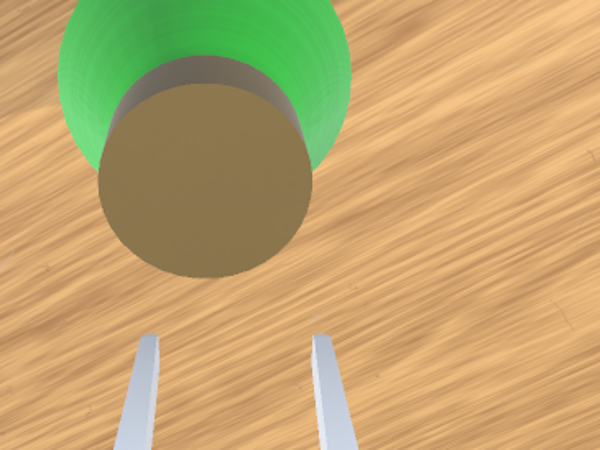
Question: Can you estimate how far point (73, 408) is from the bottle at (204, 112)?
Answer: Looks like 0.227 metres.

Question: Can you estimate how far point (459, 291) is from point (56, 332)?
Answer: Looks like 0.142 metres.

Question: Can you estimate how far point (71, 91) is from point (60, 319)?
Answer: Looks like 0.163 metres.

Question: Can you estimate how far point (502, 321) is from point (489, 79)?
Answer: Looks like 0.091 metres.

